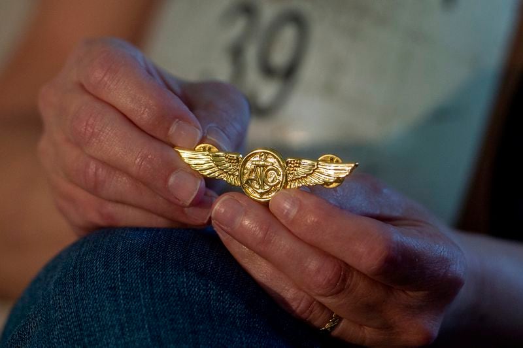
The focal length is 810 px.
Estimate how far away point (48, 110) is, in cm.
36.5
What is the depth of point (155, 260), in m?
0.309
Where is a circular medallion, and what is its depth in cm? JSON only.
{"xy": [262, 174], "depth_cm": 30.8}
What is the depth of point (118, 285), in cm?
30.1
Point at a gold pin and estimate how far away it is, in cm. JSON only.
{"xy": [265, 170], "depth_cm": 30.9}
